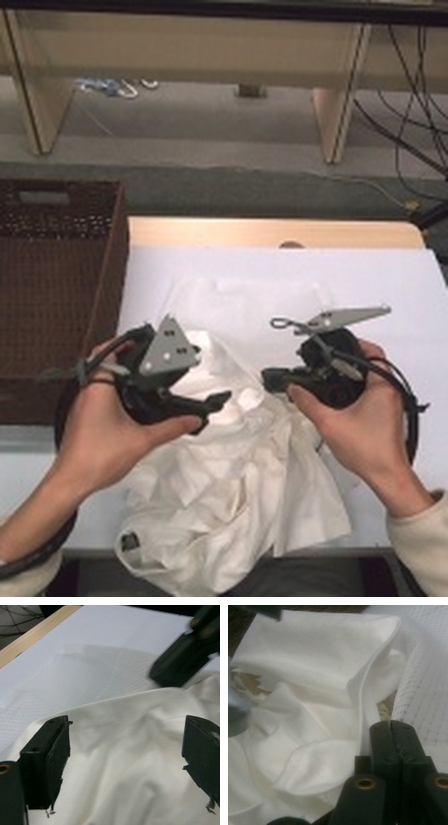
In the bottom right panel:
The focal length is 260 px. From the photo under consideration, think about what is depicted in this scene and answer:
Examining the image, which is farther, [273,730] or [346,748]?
[273,730]

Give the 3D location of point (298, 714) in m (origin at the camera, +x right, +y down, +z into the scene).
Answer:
(-0.028, 0.000, 0.189)

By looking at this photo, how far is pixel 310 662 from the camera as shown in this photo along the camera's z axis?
7.34 inches

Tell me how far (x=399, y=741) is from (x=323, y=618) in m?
0.13

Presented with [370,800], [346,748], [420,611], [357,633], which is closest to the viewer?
[370,800]

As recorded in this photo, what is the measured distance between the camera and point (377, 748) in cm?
8.5

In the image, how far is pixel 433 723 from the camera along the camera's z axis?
214 millimetres

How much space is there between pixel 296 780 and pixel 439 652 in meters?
0.22

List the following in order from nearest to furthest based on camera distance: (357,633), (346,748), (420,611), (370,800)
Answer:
(370,800) < (346,748) < (357,633) < (420,611)

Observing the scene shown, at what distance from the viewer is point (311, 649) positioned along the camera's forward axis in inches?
7.36

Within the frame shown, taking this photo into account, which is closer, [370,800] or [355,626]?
[370,800]

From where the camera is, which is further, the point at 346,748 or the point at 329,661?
the point at 329,661

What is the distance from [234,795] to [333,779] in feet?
0.33

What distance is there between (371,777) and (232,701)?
28.8 cm

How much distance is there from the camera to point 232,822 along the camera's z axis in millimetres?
185

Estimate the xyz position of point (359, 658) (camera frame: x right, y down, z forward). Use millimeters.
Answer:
(15, -38, 174)

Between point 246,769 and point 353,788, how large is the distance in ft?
0.52

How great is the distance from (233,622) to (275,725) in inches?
4.83

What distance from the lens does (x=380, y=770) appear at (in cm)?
7.6

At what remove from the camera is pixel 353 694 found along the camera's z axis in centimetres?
15.8

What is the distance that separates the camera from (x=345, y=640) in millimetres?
178

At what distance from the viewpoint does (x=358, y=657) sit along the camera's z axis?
174 millimetres

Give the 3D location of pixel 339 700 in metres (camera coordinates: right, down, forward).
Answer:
(0.002, -0.010, 0.175)
